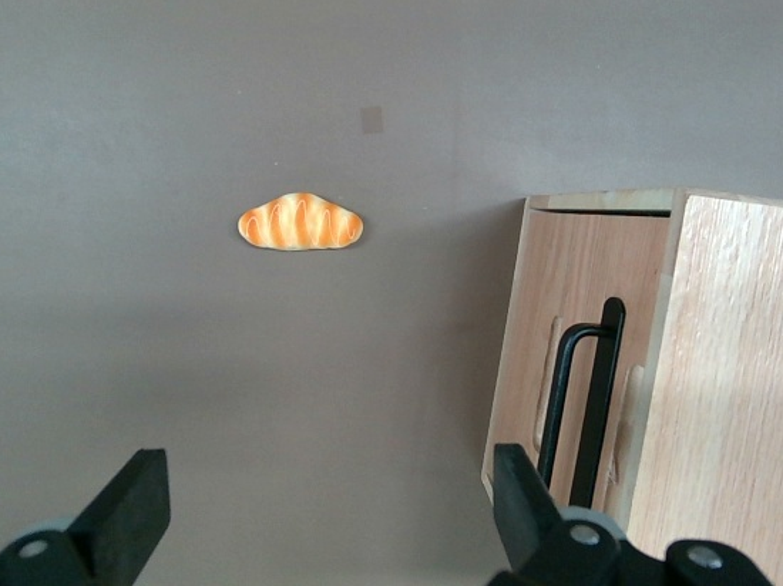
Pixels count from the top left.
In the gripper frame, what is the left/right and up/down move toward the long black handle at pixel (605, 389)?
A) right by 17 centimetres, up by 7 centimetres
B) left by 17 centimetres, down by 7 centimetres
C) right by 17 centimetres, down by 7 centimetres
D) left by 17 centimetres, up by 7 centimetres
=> C)
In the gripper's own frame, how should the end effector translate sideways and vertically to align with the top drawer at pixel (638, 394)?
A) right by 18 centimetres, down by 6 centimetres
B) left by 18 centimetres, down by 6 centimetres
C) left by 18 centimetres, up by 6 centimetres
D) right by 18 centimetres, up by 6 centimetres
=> A)
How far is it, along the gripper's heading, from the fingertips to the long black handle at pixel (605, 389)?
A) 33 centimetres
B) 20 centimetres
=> B)
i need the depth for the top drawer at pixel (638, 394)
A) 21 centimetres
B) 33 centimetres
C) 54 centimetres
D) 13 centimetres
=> B)
